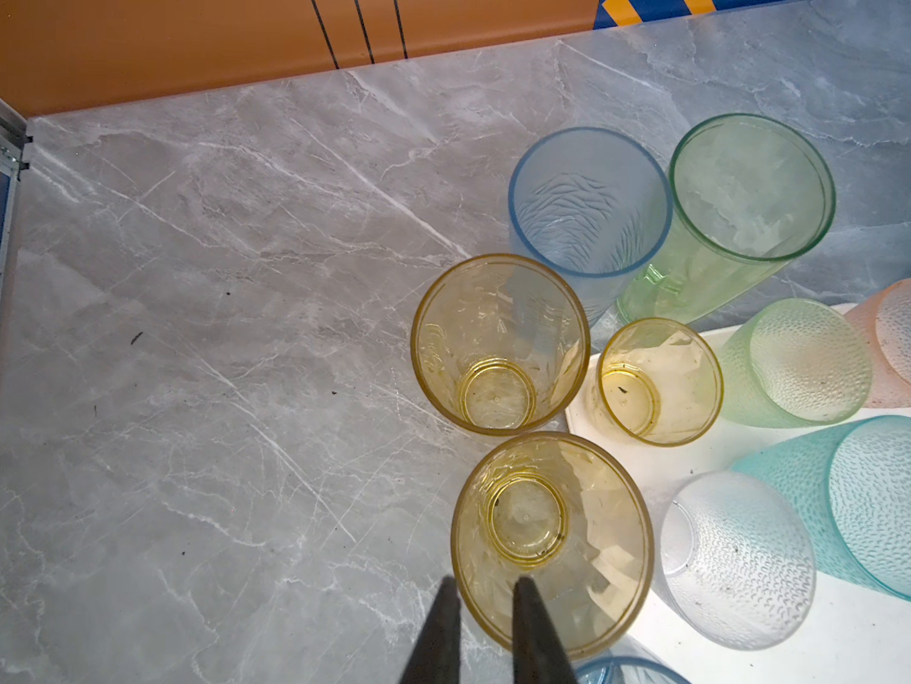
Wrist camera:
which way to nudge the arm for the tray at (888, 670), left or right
Right.
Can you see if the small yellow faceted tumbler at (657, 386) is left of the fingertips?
No.
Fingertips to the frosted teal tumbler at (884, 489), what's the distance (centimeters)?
roughly 21.4 cm
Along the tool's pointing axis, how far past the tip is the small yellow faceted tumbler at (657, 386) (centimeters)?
I'd say 21.1 cm.
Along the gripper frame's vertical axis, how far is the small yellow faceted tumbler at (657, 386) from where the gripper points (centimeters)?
The gripper should go 6.6 cm down.
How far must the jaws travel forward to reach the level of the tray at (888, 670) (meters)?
Close to 0.098 m.
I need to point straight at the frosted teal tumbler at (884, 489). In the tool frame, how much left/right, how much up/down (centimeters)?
Go 18.9 cm right and 4.9 cm down.
